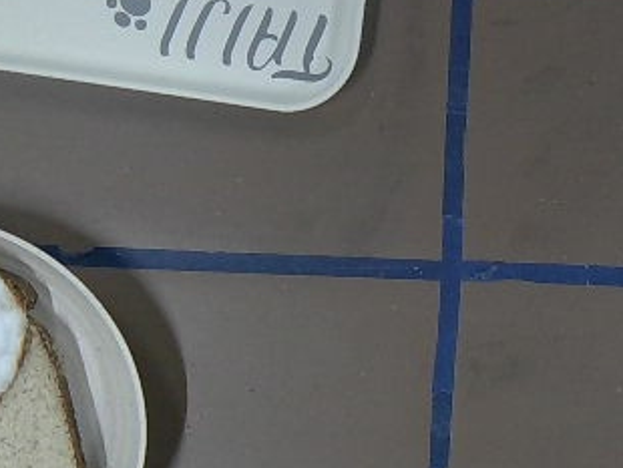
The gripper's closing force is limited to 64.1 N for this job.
What distance separates the spot at pixel (296, 254) from the camera (metres)? 0.462 m
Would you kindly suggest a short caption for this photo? Tabletop with dishes and blue tape
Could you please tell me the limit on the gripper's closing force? 64.1 N
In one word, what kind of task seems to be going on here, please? Food-handling
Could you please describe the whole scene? A brownish-grey surface is divided by crossing strips of blue tape. A pale tray-like item with upside-down grey lettering and a paw print is at the top left, and a round, light-coloured dish holding what looks like bread with something white on it is at the lower left.
What is the distance between the spot at pixel (230, 422) and the spot at pixel (228, 252), measured point to point (metres)? 0.086 m
Estimate the distance between the camera and the plate at (117, 418). Report lengths in metres. 0.464 m
